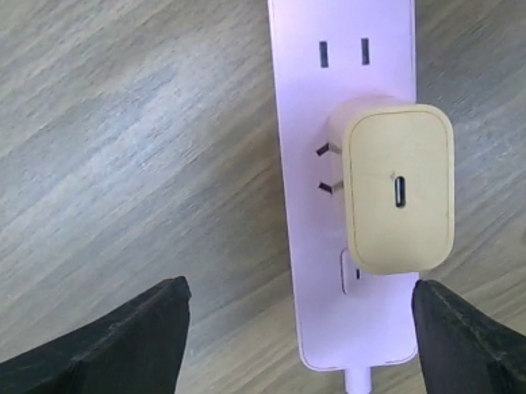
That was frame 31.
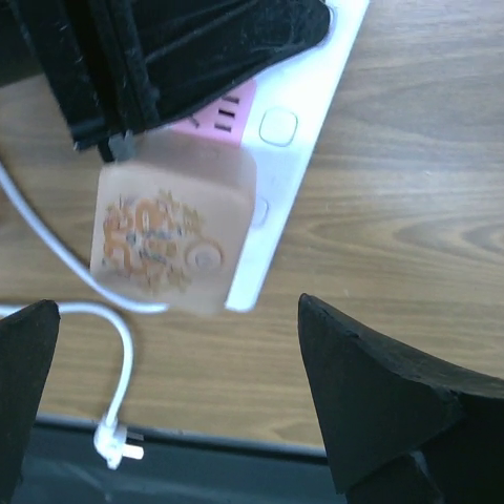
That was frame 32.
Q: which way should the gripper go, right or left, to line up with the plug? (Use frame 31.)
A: Right.
